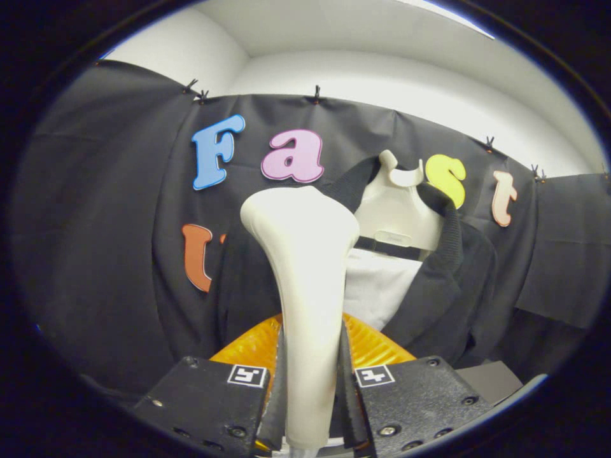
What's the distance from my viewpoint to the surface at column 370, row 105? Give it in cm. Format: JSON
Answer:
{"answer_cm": 66.1}
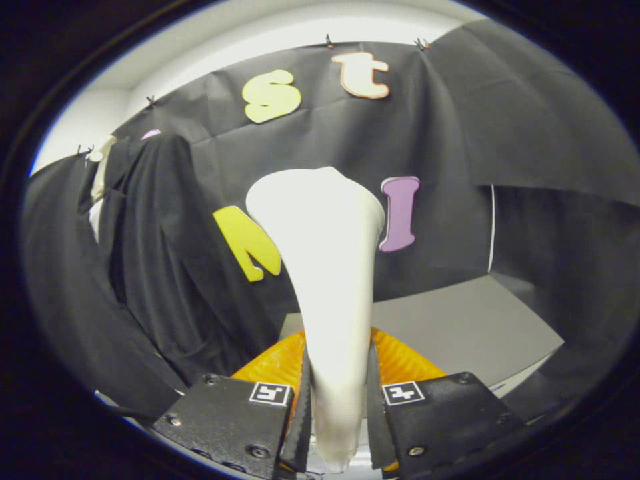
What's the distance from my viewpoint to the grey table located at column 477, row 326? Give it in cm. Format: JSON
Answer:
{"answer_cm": 31.7}
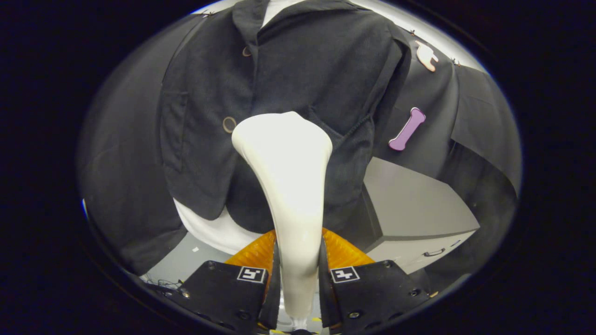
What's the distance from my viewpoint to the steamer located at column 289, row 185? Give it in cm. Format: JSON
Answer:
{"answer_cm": 12.0}
